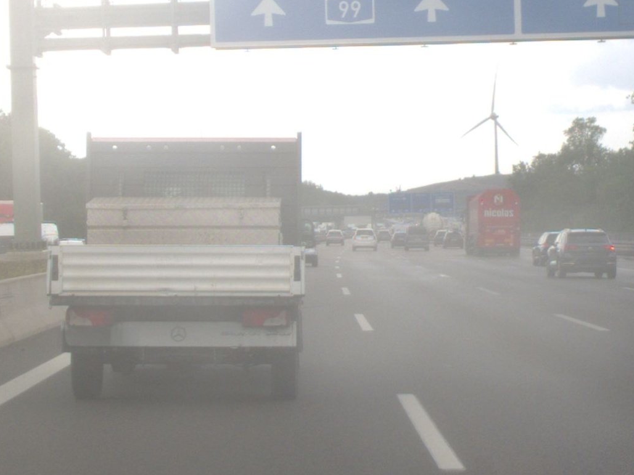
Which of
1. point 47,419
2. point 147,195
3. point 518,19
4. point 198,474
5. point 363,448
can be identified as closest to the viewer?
point 198,474

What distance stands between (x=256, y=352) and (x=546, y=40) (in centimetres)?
3045

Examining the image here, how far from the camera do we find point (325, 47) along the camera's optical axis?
45.6 meters

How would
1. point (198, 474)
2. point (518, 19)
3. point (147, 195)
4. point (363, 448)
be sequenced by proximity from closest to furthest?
point (198, 474) < point (363, 448) < point (147, 195) < point (518, 19)

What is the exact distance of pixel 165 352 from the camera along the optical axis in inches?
623

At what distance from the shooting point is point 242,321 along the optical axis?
1586 centimetres

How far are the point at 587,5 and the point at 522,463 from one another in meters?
32.3

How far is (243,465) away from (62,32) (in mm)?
34163

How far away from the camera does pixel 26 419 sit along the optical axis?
16.8 m

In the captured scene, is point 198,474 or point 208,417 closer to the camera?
point 198,474

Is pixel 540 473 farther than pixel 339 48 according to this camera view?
No

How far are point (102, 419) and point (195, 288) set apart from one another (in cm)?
128

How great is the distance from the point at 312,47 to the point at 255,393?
29.3 metres

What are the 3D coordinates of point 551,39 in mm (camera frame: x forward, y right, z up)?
(45374, 5023, 4227)

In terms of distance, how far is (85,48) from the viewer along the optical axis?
151 feet

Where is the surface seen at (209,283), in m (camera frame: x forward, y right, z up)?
(15.51, -0.79, -0.34)

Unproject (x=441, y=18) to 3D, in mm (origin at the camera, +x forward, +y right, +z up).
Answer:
(45378, 2677, 4678)

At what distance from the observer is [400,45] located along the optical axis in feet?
149

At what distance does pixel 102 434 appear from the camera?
15.8 metres

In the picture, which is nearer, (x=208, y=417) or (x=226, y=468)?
(x=226, y=468)

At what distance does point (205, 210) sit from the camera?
57.4 ft

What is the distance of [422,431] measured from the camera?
16036mm

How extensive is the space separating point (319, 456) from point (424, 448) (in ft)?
3.29
